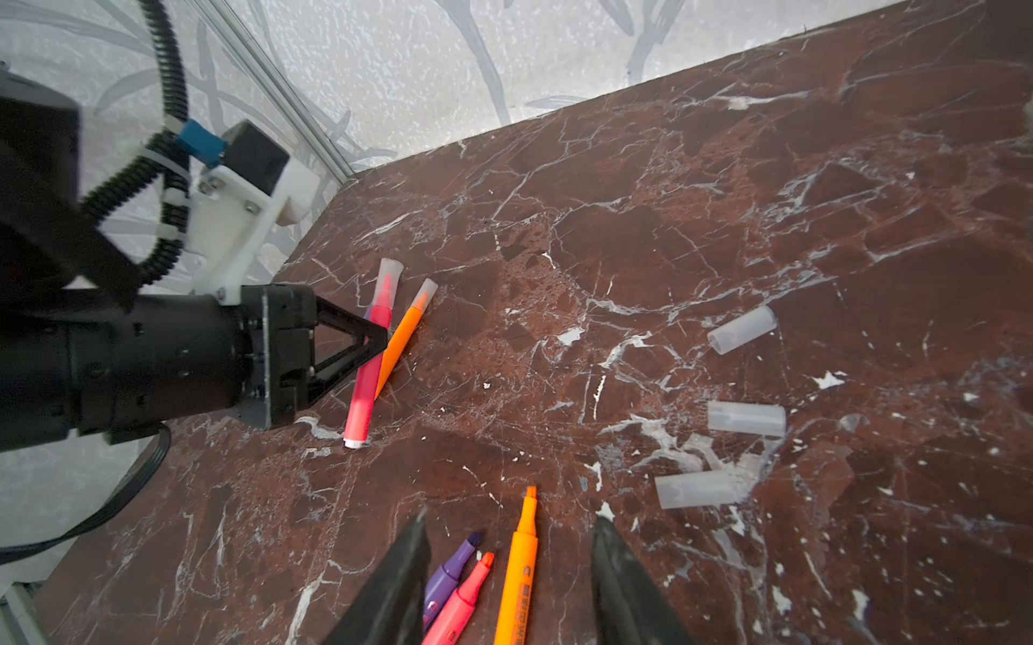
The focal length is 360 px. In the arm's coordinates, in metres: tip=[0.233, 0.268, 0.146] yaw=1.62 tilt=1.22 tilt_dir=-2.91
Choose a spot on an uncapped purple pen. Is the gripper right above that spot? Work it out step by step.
Uncapped purple pen: pixel (451, 570)
Where the gripper would land: (620, 598)
Offset right in the image ~ -0.095 m
Offset up in the image ~ 0.015 m
Image right, in the arm's axes = (cos(yaw), sin(yaw)) = (cos(1.62), sin(1.62)) = (-0.049, 0.999)
Image up, in the arm's axes = (-sin(yaw), cos(yaw)) = (-0.999, -0.049)
Move = offset right * image right + offset up * image up = -0.095 * (-0.049, 0.999) + 0.015 * (-0.999, -0.049) = (-0.010, -0.096) m
Target = tip + move = (0.233, 0.268) + (-0.010, -0.096) = (0.223, 0.172) m
Distance to move = sqrt((-0.010)**2 + (-0.096)**2) = 0.097 m
Lined up (within 0.02 m)? 0.097 >= 0.02, so no
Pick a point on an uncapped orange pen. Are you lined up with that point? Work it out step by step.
Uncapped orange pen: pixel (520, 574)
Where the gripper would land: (620, 598)
Offset right in the image ~ -0.050 m
Offset up in the image ~ 0.009 m
Image right, in the arm's axes = (cos(yaw), sin(yaw)) = (cos(1.62), sin(1.62)) = (-0.049, 0.999)
Image up, in the arm's axes = (-sin(yaw), cos(yaw)) = (-0.999, -0.049)
Move = offset right * image right + offset up * image up = -0.050 * (-0.049, 0.999) + 0.009 * (-0.999, -0.049) = (-0.007, -0.050) m
Target = tip + move = (0.233, 0.268) + (-0.007, -0.050) = (0.226, 0.218) m
Distance to move = sqrt((-0.007)**2 + (-0.050)**2) = 0.050 m
Lined up (within 0.02 m)? 0.050 >= 0.02, so no
